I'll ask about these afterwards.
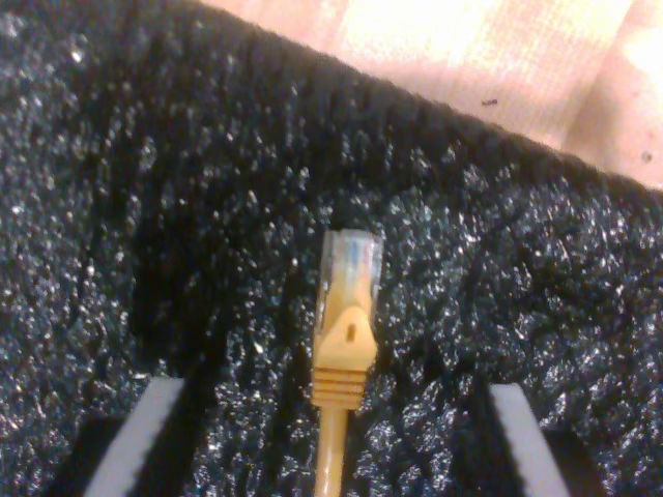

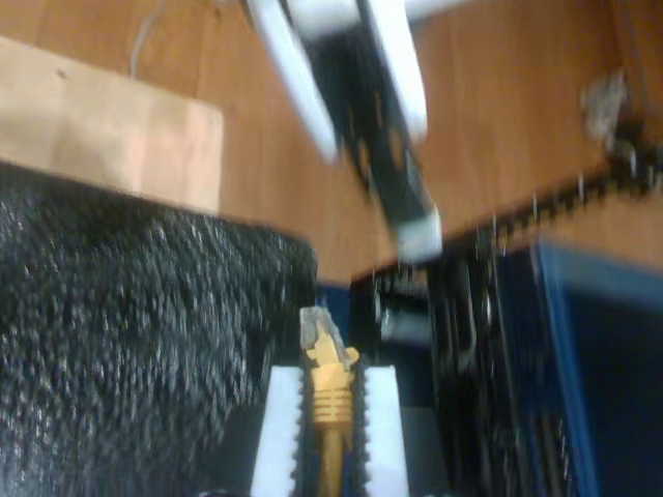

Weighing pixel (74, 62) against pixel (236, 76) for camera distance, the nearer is pixel (74, 62).
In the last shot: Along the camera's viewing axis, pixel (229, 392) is five hundred fifty-seven millimetres out.
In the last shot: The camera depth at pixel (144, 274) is five hundred forty-two millimetres.
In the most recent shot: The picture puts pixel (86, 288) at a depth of five hundred ten millimetres.
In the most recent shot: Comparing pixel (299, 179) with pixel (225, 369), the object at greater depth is pixel (299, 179).
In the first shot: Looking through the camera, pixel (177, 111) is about one hundred twenty millimetres away.
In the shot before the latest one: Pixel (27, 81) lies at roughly one hundred seventeen millimetres from the camera.
